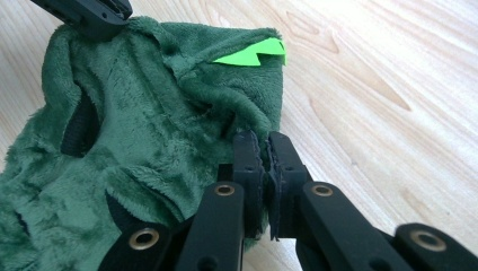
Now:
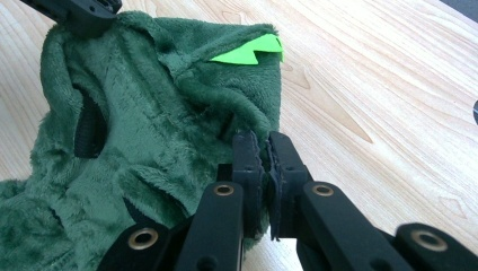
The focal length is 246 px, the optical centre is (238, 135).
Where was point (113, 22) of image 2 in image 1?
moved
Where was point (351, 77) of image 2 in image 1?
[385, 40]
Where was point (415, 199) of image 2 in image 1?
[461, 172]
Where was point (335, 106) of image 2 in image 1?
[367, 71]
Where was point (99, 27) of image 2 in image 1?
moved
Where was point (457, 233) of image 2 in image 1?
out of view
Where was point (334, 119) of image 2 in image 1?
[366, 84]
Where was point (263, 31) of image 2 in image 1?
moved
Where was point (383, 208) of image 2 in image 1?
[424, 181]
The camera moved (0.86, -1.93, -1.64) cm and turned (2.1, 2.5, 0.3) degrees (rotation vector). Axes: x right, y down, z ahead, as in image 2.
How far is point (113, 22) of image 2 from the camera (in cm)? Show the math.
Same point in image 1: it moved, so can't triangulate
Depth by eye: about 11.6 cm
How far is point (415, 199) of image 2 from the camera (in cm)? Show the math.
Same point in image 1: (461, 172)
Lens distortion: small
Without the rotation = (461, 172) rotated by (-2.1, -2.5, -0.3) degrees = (444, 179)
Shift in x = 444 - 415 = 29 px
Pixels from centre = 444 - 238 = 206 px
Depth = (focal length * move right - pixels from centre * move ahead) / shift = (246 * 0.86 - 206 * (-1.64)) / 29 = (211.56 - (-337.84)) / 29 = 549.4 / 29 = 18.9 cm
